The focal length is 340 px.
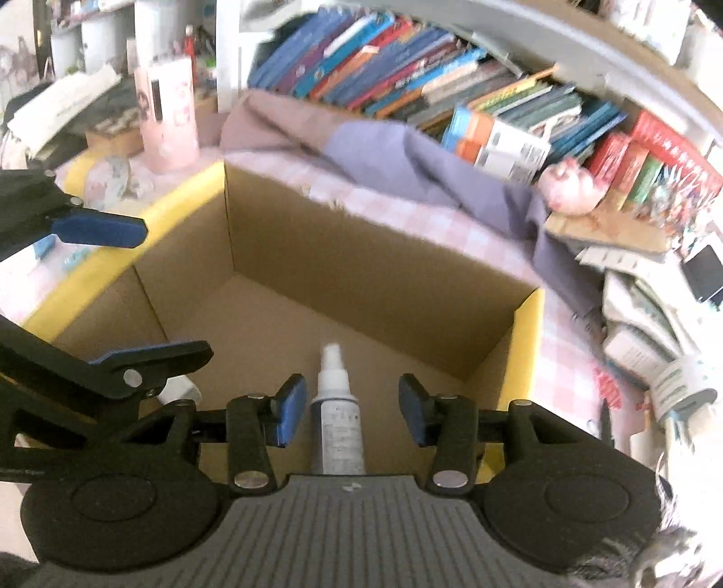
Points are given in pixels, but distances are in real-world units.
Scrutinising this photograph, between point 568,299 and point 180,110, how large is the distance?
554 millimetres

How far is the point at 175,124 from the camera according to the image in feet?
1.20

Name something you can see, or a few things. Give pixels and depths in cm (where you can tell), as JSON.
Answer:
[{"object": "pink pig toy", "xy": [572, 186], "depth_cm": 35.3}, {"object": "white spray bottle", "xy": [339, 416], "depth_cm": 20.3}, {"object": "tape roll", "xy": [683, 385]}]

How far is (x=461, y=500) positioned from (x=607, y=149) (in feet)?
1.78

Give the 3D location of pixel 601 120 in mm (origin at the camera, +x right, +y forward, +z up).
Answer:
(376, 344, 271)

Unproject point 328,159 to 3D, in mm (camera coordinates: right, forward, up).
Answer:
(-31, 453, 202)

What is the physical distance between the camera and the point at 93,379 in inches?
3.11

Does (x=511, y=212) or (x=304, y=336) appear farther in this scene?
(x=511, y=212)

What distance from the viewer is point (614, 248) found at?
312 millimetres

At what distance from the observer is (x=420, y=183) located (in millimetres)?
427

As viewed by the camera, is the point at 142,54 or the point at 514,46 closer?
the point at 514,46

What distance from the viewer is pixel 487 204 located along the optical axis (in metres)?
0.41

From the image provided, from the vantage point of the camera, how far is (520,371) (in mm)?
149

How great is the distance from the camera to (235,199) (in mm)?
240

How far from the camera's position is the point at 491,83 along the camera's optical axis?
1.305 feet

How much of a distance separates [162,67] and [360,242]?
361 millimetres

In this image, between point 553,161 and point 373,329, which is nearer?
point 373,329
